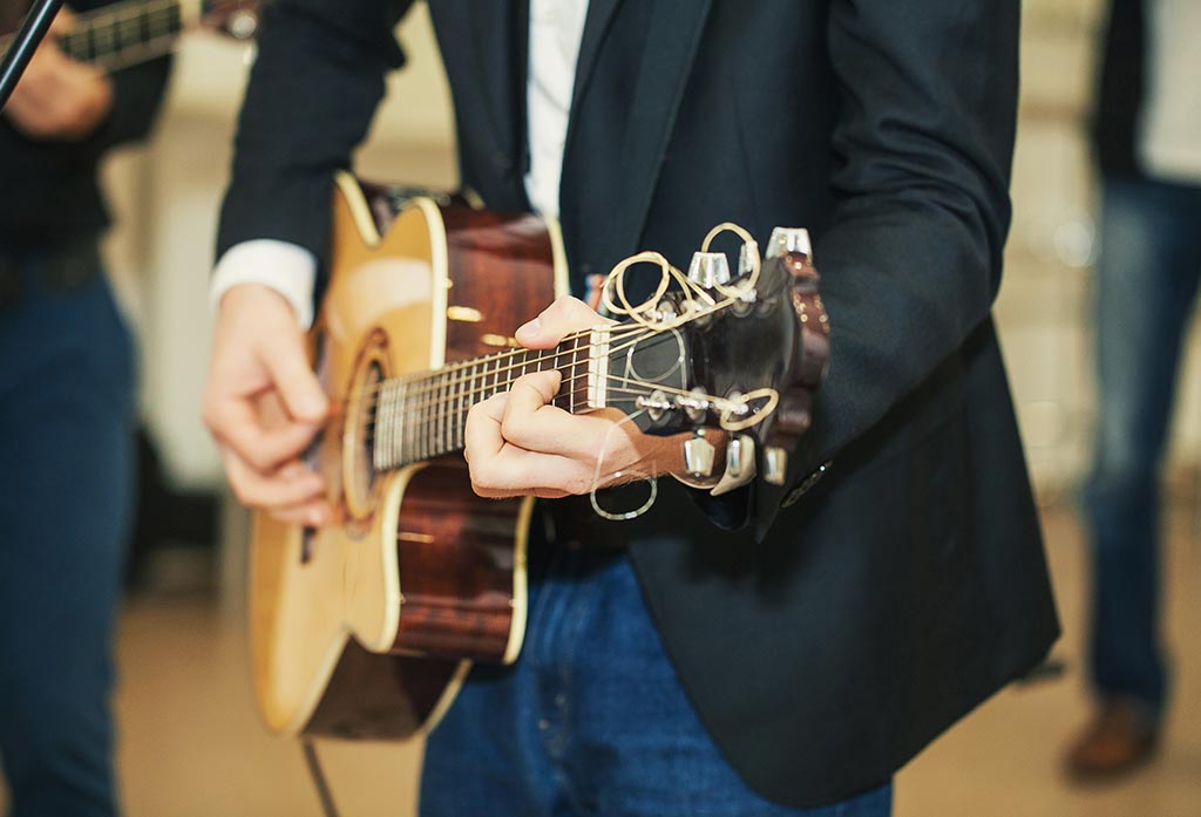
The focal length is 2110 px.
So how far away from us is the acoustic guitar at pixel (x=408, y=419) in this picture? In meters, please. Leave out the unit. 1.98
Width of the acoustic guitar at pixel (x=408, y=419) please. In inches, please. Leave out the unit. 16
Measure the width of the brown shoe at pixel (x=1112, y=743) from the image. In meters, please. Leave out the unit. 0.12
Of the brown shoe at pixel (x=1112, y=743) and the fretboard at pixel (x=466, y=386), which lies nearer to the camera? fretboard
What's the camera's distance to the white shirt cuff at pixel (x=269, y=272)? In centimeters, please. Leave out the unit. 218
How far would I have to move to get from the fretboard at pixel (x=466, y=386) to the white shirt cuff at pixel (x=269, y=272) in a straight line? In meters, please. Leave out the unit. 0.40
